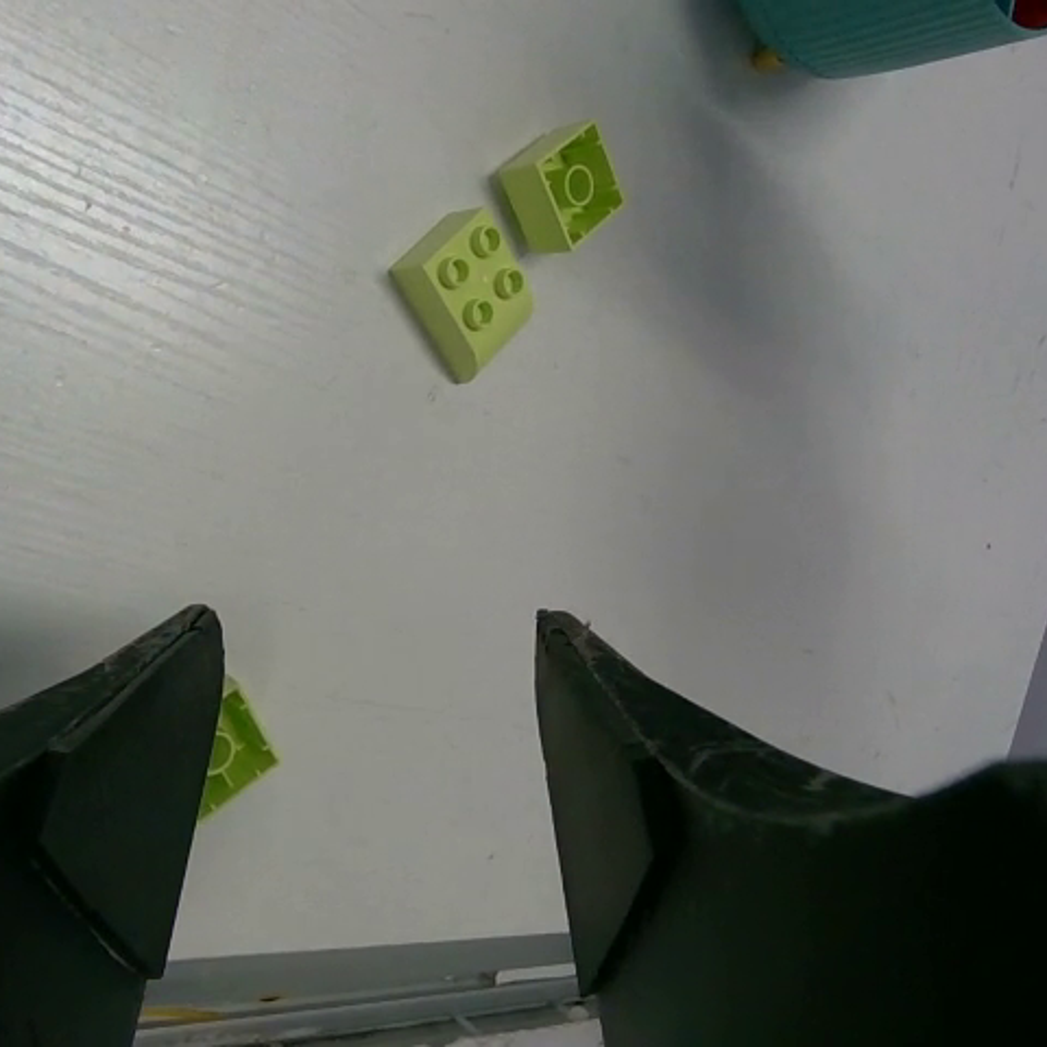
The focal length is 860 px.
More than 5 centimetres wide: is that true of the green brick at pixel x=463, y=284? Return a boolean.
False
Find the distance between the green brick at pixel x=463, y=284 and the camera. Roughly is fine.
0.27 metres
